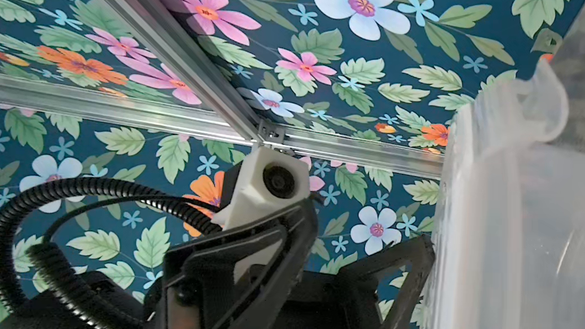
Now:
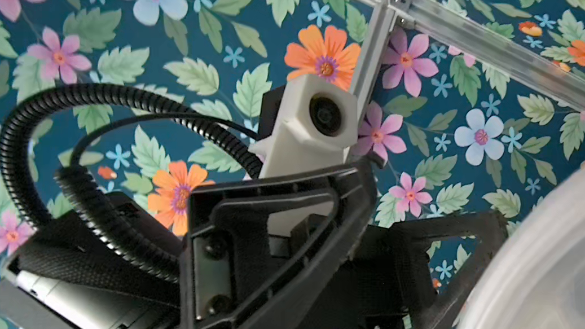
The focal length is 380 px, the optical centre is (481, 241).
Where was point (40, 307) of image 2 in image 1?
moved
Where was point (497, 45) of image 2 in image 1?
[372, 149]
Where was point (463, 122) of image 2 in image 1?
[356, 221]
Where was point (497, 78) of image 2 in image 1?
[381, 175]
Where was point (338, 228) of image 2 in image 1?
moved
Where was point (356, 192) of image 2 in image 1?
moved
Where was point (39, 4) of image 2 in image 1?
out of view
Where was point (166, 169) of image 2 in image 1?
out of view
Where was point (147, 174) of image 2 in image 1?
out of view
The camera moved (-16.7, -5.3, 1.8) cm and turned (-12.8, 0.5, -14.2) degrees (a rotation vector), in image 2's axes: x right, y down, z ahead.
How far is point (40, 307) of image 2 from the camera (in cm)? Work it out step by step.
Match in image 1: it moved, so can't triangulate
Estimated depth ≈ 17.0 cm
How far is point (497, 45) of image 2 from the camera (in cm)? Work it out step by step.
Match in image 1: (372, 149)
Lens distortion: small, but non-square pixels can throw off triangulation
Estimated depth ≈ 60.1 cm
